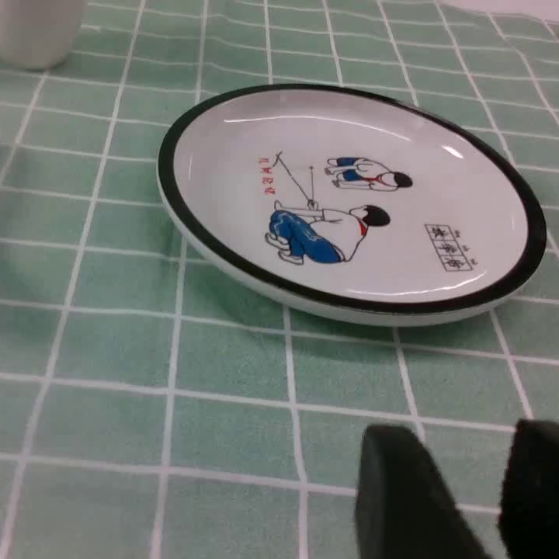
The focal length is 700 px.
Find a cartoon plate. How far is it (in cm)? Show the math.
Position in the image: (172, 187)
Endpoints: (160, 148), (539, 263)
Apparent span = √((539 − 160)² + (263 − 148)²) = 396 px
True span ≈ 19.4 cm
Depth = focal length × true span ÷ apparent span = 700 × 19.4 ÷ 396 = 34.3 cm
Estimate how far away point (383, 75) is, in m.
0.518
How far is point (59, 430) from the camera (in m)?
0.260
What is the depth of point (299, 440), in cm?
27.0
